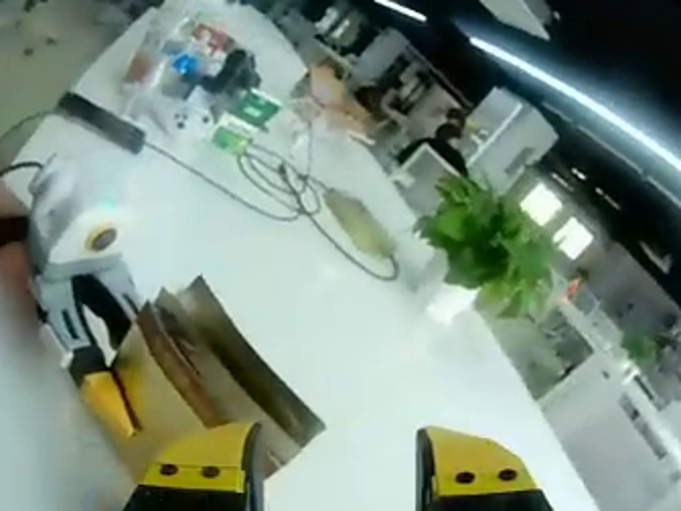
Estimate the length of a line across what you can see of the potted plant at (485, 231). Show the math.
True span ≈ 25.0 cm
Edges: (484, 184), (488, 300)
Span in the image = √((488 - 484)² + (300 - 184)²) = 116 px
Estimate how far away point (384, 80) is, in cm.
580.0
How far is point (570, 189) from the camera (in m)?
5.414
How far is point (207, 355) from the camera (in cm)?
22.1
